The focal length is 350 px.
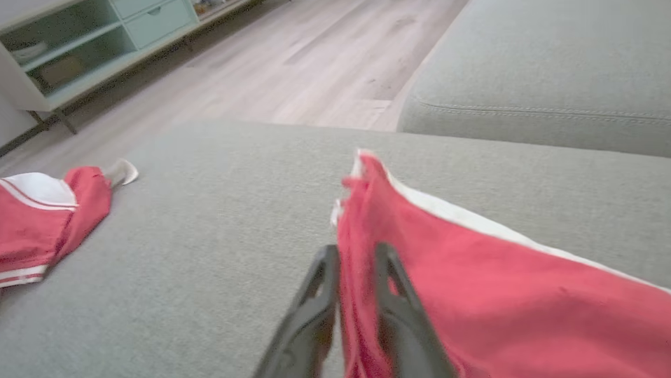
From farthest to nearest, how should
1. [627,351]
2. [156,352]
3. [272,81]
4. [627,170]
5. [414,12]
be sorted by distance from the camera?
1. [414,12]
2. [272,81]
3. [627,170]
4. [156,352]
5. [627,351]

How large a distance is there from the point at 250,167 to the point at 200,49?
94.14 inches

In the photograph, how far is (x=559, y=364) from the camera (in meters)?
0.133

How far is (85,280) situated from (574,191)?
419 mm

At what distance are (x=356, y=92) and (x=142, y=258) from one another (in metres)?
1.196

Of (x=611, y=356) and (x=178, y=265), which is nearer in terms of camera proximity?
(x=611, y=356)

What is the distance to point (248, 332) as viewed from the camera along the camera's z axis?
22.1 centimetres

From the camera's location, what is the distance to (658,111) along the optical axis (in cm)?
36.4

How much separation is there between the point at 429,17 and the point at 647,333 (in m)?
2.015

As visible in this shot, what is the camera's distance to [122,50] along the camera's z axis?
2.032 meters

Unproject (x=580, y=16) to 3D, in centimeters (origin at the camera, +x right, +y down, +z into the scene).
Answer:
(37.2, -26.3, 52.8)

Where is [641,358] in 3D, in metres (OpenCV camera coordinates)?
(0.129, 0.071, 0.129)

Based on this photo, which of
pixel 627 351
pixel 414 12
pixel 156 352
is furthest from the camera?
pixel 414 12

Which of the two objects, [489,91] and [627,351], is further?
[489,91]

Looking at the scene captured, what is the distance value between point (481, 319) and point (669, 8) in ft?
2.092

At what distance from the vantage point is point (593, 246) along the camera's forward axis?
207 mm

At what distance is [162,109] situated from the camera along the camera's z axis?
1748 millimetres

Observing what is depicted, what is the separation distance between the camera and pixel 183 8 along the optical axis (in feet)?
7.101

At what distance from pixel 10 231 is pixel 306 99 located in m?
1.204

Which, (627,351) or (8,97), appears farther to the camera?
(8,97)

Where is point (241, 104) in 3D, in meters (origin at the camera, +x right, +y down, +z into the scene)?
(-0.408, -0.364, 1.574)

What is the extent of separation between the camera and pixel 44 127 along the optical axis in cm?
196.5

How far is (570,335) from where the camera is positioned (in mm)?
138
